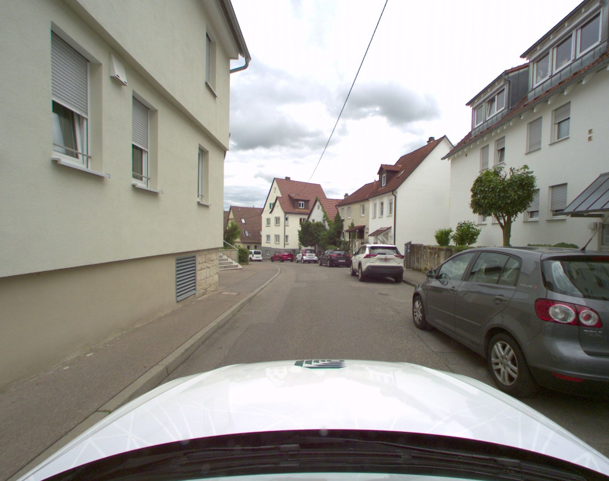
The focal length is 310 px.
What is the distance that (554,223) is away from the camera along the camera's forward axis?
1067cm

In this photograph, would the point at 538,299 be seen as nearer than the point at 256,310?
Yes

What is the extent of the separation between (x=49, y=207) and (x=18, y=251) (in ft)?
1.89

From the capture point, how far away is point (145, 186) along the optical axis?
5279 millimetres

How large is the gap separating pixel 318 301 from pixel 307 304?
449 millimetres

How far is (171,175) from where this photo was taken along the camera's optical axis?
20.7 ft

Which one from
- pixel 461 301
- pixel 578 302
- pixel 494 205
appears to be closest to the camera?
pixel 578 302

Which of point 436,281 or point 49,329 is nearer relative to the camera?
point 49,329

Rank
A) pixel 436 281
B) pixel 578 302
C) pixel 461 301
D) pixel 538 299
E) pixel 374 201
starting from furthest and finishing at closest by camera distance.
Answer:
pixel 374 201
pixel 436 281
pixel 461 301
pixel 538 299
pixel 578 302

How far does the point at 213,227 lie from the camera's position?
8896 mm

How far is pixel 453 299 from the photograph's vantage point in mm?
4348

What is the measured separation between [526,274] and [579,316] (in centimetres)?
58

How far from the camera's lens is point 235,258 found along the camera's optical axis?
21.9m

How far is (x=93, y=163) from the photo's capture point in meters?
4.23

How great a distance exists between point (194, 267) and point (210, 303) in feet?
3.18

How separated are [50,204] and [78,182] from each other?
0.53 metres

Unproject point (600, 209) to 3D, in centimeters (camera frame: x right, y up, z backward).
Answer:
(764, 78, -761)

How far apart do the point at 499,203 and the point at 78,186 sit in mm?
11252

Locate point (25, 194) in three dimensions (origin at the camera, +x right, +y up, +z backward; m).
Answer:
(-2.73, 0.44, -3.10)

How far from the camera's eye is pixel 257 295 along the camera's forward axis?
9.27 m

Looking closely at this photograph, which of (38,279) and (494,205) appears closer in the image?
(38,279)

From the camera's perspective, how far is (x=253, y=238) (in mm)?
58493

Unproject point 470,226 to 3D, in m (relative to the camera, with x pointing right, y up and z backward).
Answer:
(8.10, 0.66, -14.59)
